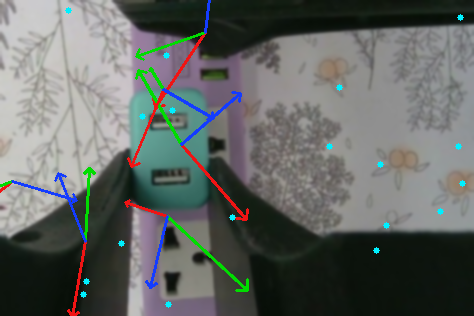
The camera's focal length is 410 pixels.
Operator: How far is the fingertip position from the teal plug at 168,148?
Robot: 1.9 centimeters.
